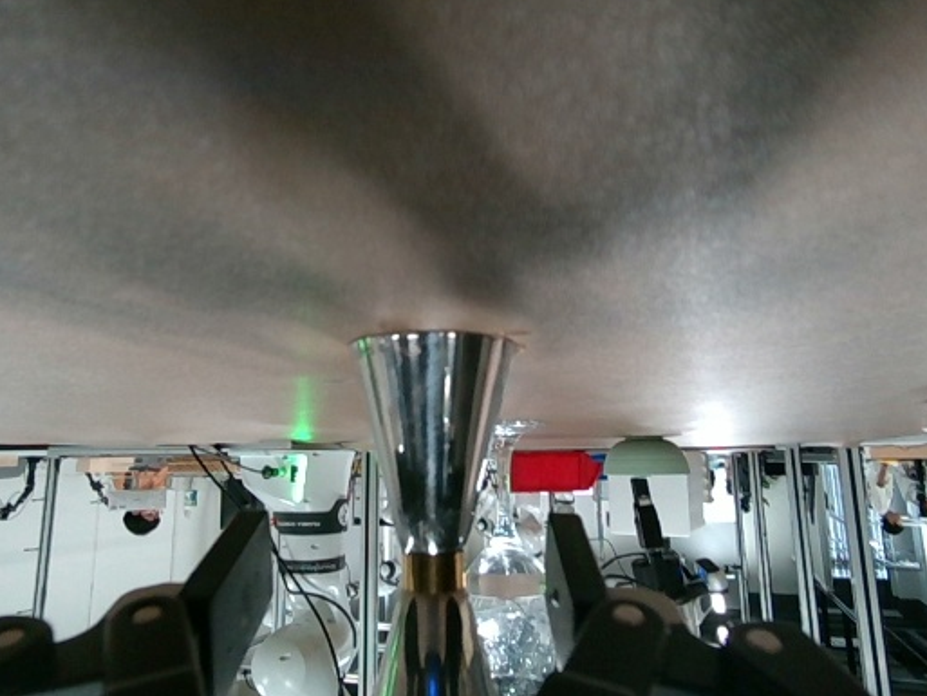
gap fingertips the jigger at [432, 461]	0.030 m
